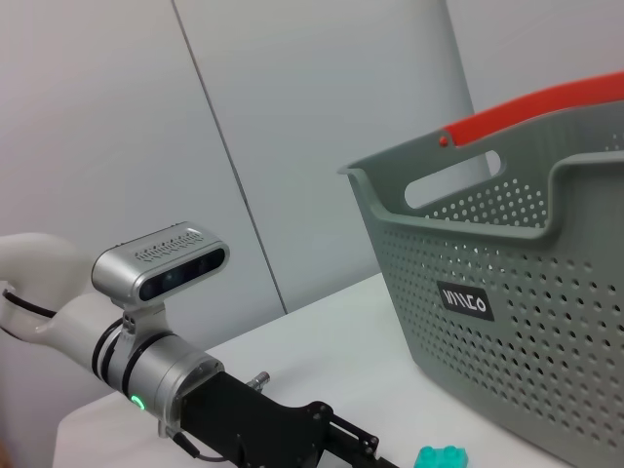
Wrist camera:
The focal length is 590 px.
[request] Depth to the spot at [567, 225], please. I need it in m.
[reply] 0.275 m.
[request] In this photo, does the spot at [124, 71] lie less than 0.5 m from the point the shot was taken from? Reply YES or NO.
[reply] NO.
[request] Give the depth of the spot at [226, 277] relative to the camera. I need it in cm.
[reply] 84.2 cm.
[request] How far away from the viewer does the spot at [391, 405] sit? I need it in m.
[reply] 0.505 m.
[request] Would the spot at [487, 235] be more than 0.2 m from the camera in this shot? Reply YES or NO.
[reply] YES.
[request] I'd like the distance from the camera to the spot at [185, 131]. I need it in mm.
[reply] 795 mm.
